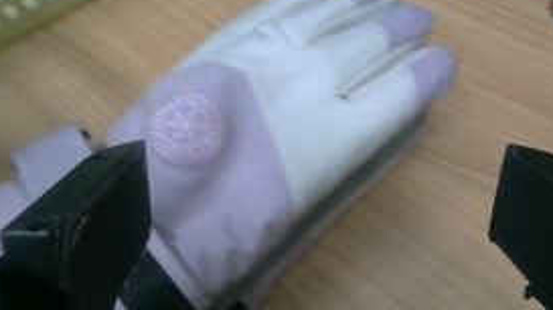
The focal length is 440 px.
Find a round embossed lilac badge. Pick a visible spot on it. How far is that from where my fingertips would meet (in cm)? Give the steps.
Where the fingertips would meet: pixel (311, 173), depth ≈ 11.2 cm
Round embossed lilac badge: pixel (187, 120), depth ≈ 16.5 cm
Ahead = object depth − fingertip depth = 16.5 − 11.2 = 5.3 cm
Right of the fingertips ≈ -4.2 cm
Down from the fingertips ≈ -1.7 cm
Total distance = √(ahead² + right² + down²) = √(5.3² + (-4.2)² + (-1.7)²) = 7.0 cm
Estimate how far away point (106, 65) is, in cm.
30.4
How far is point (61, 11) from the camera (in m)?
0.338
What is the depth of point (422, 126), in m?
0.242
